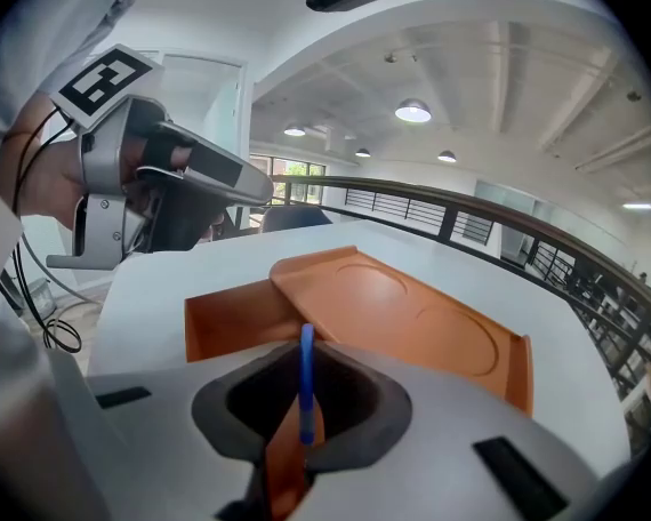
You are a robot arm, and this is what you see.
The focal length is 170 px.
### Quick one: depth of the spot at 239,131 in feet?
approximately 5.1 feet

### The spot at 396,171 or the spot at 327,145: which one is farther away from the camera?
the spot at 396,171

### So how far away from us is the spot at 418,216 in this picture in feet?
approximately 20.1 feet

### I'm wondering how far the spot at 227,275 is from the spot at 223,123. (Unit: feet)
approximately 7.6 feet

